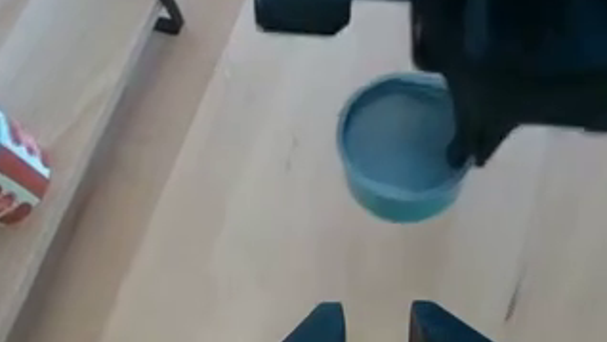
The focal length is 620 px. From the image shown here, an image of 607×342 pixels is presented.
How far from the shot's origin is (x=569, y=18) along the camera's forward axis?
0.511 feet

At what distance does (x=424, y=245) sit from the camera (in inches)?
15.48

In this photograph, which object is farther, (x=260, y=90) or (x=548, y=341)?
(x=260, y=90)

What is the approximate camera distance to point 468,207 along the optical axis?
0.400 m

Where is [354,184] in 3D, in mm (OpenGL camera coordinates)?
(24, -7, -288)

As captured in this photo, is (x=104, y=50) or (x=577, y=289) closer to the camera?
(x=577, y=289)

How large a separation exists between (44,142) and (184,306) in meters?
0.136

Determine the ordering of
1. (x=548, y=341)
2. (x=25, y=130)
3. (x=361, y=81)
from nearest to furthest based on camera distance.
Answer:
(x=548, y=341) < (x=25, y=130) < (x=361, y=81)

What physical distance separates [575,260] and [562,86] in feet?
0.844

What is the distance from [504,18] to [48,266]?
0.349 meters

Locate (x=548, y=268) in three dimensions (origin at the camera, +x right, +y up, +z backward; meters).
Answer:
(0.154, -0.061, -0.380)

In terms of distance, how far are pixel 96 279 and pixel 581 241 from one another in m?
0.314

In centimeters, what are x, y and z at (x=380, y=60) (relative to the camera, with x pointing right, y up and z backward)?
(5.5, 7.8, -44.6)

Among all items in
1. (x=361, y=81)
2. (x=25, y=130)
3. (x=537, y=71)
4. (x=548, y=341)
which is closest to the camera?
(x=537, y=71)

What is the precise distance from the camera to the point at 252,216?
410mm

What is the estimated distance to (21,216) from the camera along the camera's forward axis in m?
0.376

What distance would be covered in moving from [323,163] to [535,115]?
0.836 feet

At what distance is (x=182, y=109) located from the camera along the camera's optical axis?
1.459ft

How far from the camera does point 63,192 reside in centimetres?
38.2

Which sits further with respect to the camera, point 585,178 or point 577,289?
point 585,178

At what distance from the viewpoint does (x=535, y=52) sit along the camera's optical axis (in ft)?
0.514

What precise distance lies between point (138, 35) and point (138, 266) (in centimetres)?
15.3

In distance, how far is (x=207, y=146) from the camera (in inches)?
17.03
